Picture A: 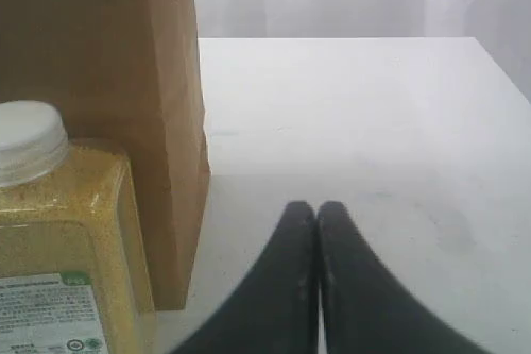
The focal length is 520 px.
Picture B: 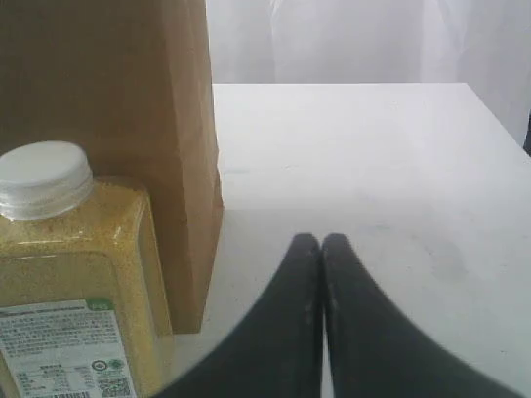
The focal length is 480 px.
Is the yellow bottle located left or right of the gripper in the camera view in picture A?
left

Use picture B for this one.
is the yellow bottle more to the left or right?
left

